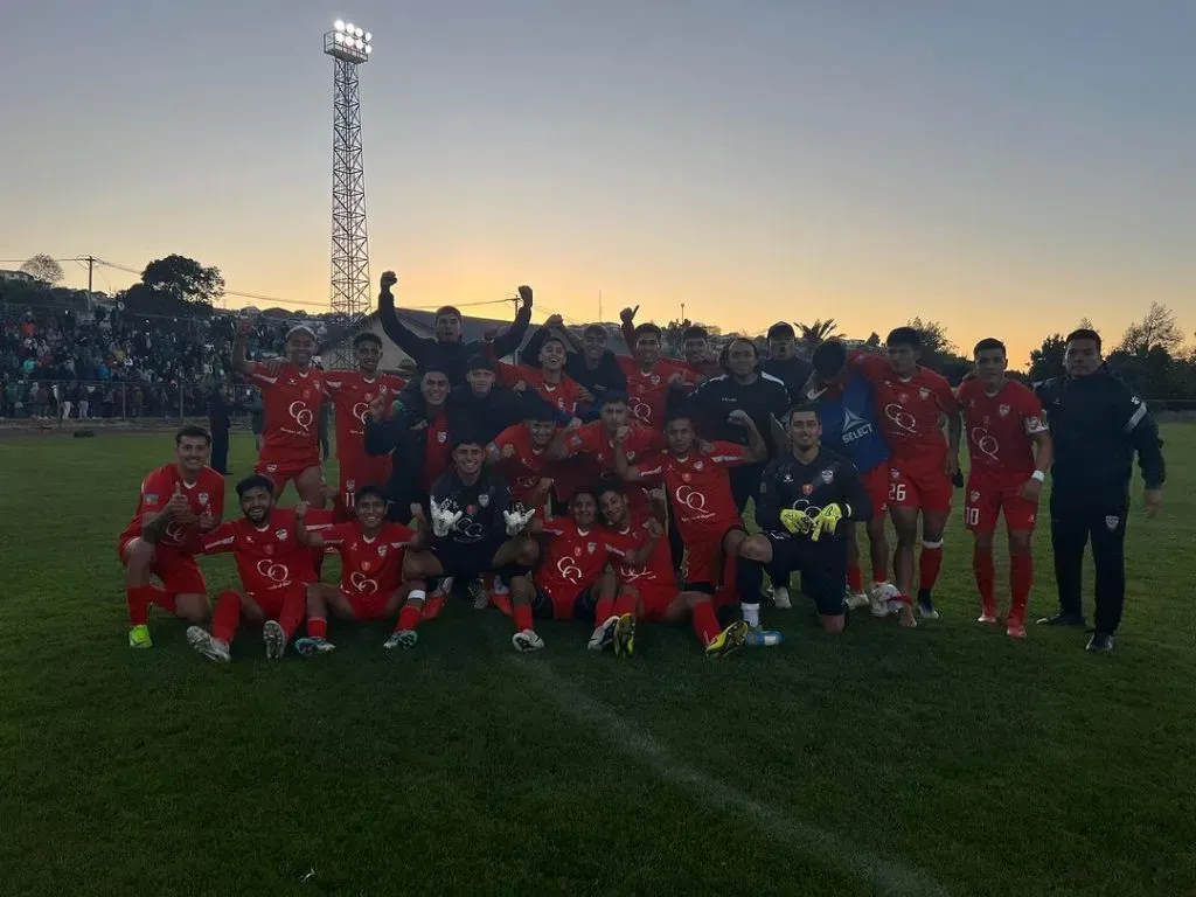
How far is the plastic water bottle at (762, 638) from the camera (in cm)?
507.8
